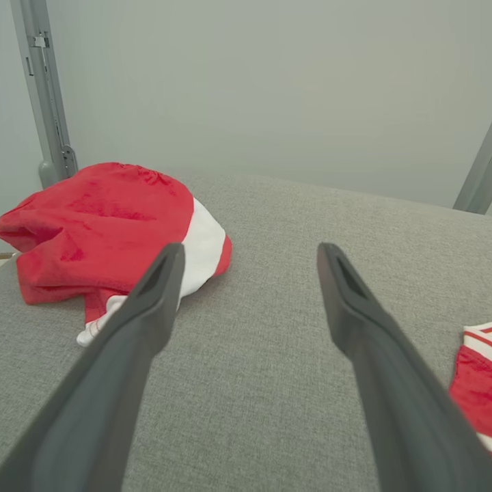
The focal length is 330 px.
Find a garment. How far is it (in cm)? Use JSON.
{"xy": [91, 227], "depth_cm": 26.9}
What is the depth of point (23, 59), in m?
0.635
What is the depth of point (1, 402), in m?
0.195
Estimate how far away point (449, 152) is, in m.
0.680
